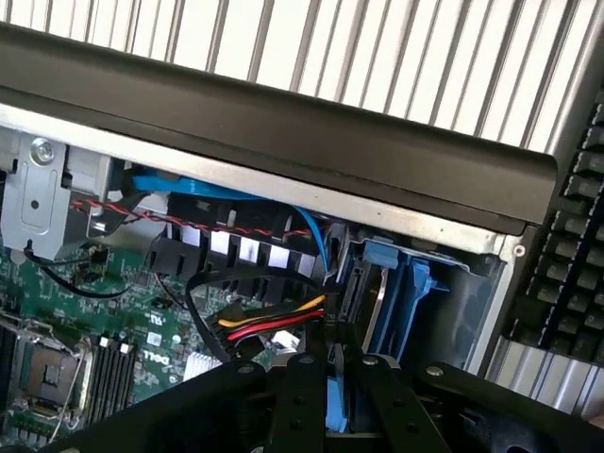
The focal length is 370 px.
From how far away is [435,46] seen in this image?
31.6 cm

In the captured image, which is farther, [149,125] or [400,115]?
[400,115]

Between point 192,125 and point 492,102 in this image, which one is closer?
point 192,125

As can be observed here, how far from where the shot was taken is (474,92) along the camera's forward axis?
31.6 cm

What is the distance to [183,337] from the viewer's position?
0.350 m

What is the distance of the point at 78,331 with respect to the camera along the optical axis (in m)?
0.363

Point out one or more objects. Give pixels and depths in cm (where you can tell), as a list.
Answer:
- thin blue cable (317, 237)
- disk (382, 289): 19.1 cm

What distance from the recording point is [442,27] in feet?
1.029

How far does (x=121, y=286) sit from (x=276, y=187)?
255 millimetres

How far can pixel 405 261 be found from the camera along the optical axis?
21.0cm

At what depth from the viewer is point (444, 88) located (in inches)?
12.54

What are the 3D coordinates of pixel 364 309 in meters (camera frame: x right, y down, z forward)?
(0.032, 0.040, 0.189)

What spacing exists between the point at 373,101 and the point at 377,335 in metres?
0.205

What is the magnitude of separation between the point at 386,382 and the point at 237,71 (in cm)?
31.3

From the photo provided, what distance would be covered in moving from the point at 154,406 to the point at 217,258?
0.575 ft

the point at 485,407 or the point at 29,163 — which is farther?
the point at 29,163

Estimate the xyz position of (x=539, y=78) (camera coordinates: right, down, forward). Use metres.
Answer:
(0.200, -0.128, 0.309)

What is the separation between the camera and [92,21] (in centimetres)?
34.2
